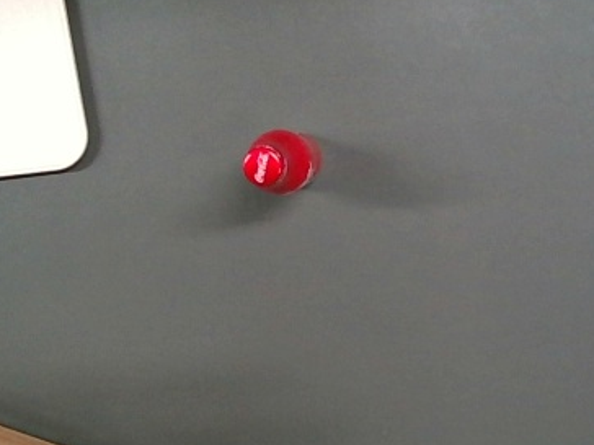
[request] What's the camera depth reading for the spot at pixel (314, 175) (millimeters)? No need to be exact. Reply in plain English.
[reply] The spot at pixel (314, 175) sits about 581 millimeters away.
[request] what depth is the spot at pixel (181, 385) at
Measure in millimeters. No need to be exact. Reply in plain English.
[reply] Estimated at 655 millimeters.
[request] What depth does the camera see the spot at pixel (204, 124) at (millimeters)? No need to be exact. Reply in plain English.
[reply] Estimated at 624 millimeters.
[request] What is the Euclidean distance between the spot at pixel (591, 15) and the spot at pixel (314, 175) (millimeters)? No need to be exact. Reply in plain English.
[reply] Estimated: 300 millimeters.
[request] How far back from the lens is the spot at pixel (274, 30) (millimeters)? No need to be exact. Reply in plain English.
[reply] It's 607 millimeters away.
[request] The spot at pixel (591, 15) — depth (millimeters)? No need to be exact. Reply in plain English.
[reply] That's 571 millimeters.
